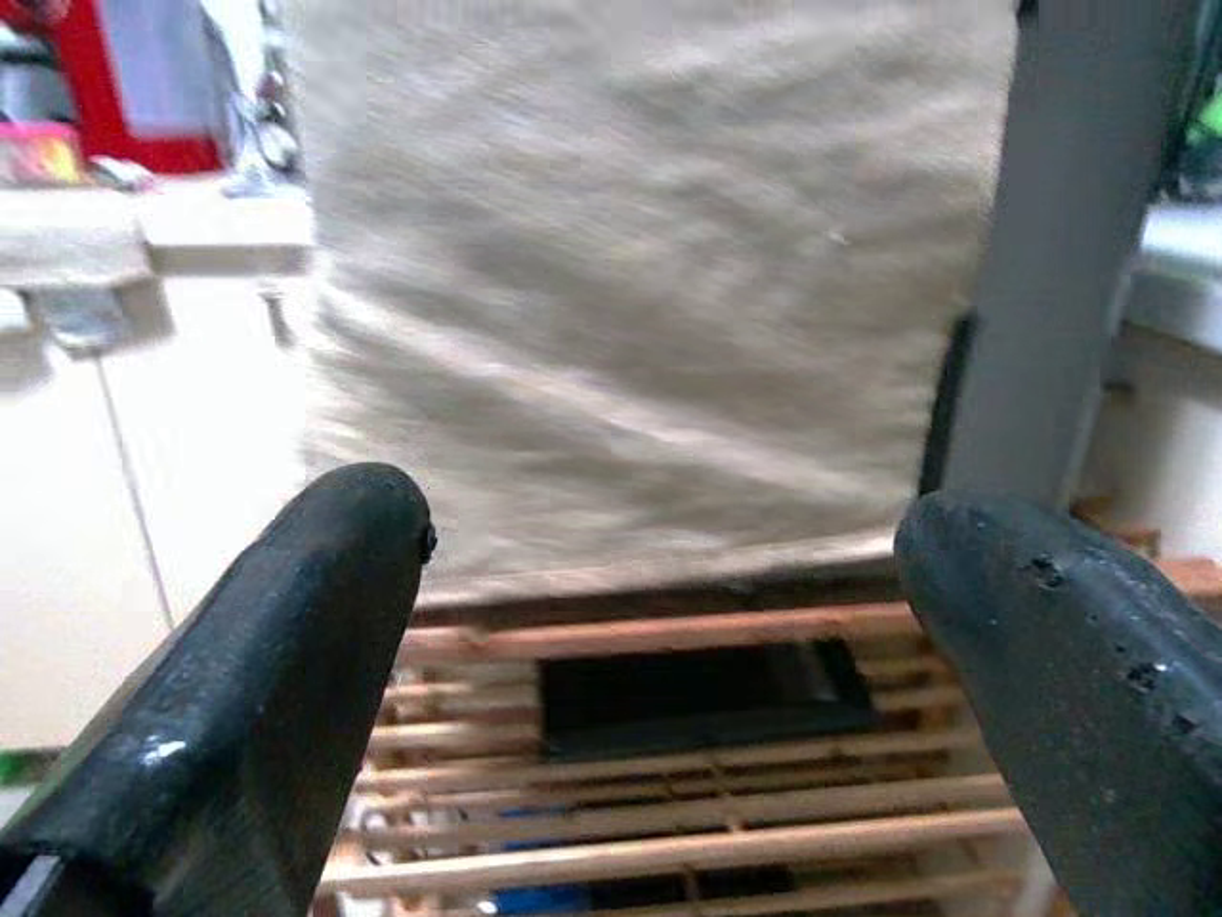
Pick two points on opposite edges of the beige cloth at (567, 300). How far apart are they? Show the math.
Real size ≈ 29.7 cm
Edge pixels: (325, 300), (967, 300)
Size in the image = 967 - 325 = 642 px
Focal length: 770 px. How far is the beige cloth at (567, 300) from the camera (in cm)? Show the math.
Depth = focal length × real size / size in the image = 770 × 29.7 / 642 = 35.6 cm
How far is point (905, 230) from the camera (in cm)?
34.2
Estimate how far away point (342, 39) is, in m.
0.30
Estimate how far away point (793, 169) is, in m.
0.33
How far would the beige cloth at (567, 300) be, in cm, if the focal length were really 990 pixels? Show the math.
Depth = focal length × real size / size in the image = 990 × 29.7 / 642 = 45.8 cm
